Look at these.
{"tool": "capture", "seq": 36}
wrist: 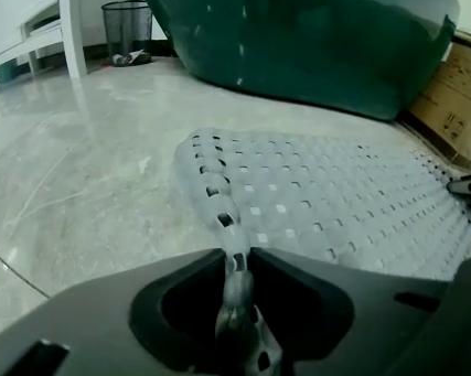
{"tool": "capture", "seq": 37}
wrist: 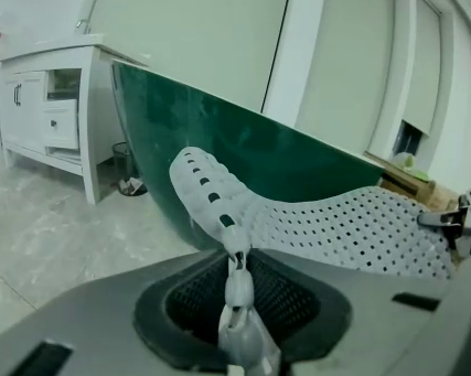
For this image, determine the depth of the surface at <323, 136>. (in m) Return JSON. {"estimate_m": 1.158}
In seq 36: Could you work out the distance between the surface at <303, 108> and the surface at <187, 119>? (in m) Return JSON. {"estimate_m": 0.296}
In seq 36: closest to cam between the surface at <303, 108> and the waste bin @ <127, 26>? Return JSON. {"estimate": "surface at <303, 108>"}
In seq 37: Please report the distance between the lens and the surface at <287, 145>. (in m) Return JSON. {"estimate_m": 0.391}
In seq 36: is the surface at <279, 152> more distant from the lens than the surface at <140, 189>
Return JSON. {"estimate": true}
